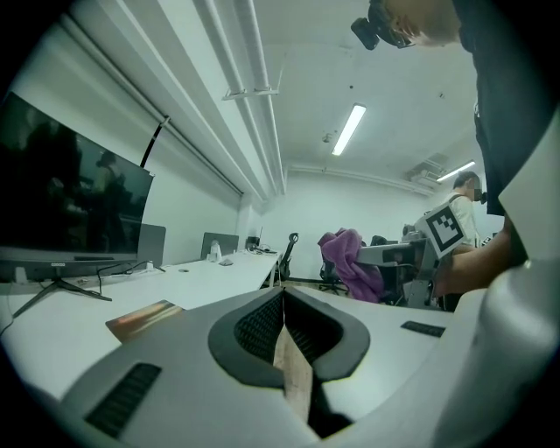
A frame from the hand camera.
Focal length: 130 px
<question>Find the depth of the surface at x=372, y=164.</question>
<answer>9.7 ft</answer>
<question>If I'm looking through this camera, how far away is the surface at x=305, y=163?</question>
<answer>10.3 ft</answer>
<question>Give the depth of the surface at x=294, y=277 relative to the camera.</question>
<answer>9.7 ft</answer>
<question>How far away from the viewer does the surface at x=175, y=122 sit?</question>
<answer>2.3 ft</answer>
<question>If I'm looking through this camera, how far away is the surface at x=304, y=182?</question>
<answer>10.8 ft</answer>
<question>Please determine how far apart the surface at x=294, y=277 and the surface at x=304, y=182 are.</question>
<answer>7.8 ft</answer>
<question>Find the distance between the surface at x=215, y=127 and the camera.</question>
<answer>3.3 ft</answer>
